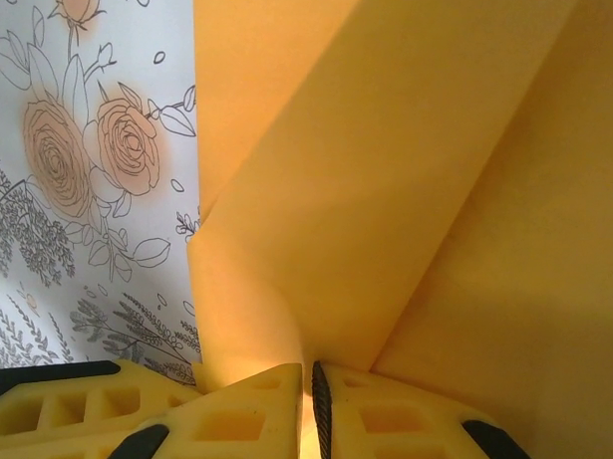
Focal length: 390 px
Where along the depth axis is the spot at pixel [184, 181], counting from the camera? Tell me briefly. About 97mm from the camera.
Tell me how far into the scene the spot at pixel [456, 381] sits, measured from the camera. Tell me briefly. It's 73mm away.
Please identify which of the spot at pixel [45, 129] and the spot at pixel [258, 245] is nearest the camera. Tell me briefly. The spot at pixel [258, 245] is in front.
Is the spot at pixel [84, 315] in front of the spot at pixel [332, 390], as seen from the camera? Answer yes or no. no
What distance is the spot at pixel [322, 218] from the camera at? Tell me briefly. Roughly 75mm.
Tell me the distance between the spot at pixel [332, 390] and the spot at pixel [45, 129]. Tell me briefly. My estimate is 122mm.
